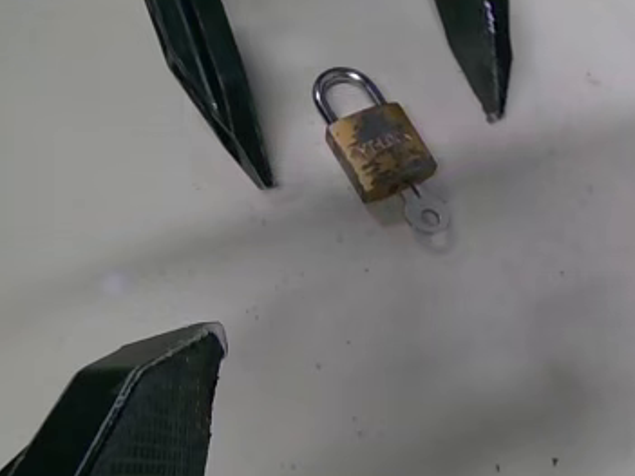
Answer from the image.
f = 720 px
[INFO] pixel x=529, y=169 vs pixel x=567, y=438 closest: Pixel x=567, y=438
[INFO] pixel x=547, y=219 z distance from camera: 19.7 centimeters
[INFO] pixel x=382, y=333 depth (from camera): 17.7 centimeters
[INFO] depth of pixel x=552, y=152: 20.7 centimeters
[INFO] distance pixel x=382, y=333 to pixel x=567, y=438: 5.2 centimeters
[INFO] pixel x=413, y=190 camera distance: 19.7 centimeters
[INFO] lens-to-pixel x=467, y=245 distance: 19.2 centimeters
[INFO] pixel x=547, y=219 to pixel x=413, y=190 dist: 3.9 centimeters
